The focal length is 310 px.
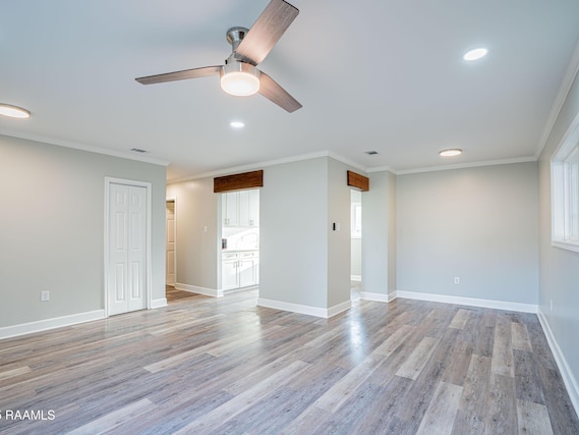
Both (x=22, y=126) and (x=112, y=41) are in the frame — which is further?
(x=22, y=126)

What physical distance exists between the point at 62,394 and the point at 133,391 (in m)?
0.53

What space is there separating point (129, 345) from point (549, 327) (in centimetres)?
476

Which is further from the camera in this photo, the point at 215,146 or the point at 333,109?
the point at 215,146

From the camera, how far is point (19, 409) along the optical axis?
2.25m

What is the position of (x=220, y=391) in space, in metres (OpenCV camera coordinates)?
(-0.55, 1.37, 2.48)

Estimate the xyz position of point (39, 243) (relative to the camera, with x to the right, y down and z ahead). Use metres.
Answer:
(-3.19, 0.34, 4.01)

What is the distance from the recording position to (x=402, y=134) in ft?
12.6

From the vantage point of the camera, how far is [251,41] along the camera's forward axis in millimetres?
1621

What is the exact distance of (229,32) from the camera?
1.88 meters

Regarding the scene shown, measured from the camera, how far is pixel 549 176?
139 inches

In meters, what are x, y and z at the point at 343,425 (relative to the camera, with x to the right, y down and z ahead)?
(0.35, 1.36, 2.06)

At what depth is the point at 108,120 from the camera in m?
3.41

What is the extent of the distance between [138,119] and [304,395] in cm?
312

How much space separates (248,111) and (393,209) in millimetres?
3800

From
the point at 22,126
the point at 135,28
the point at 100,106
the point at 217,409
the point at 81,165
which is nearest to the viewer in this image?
the point at 135,28

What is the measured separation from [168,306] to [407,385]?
4.08m

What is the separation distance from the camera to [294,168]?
4.98m

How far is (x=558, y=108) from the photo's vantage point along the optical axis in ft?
9.48

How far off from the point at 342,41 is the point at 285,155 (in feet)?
9.66

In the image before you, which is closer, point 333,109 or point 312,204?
point 333,109

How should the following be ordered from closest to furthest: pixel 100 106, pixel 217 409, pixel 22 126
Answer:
pixel 217 409 → pixel 100 106 → pixel 22 126

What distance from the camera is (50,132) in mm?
3855
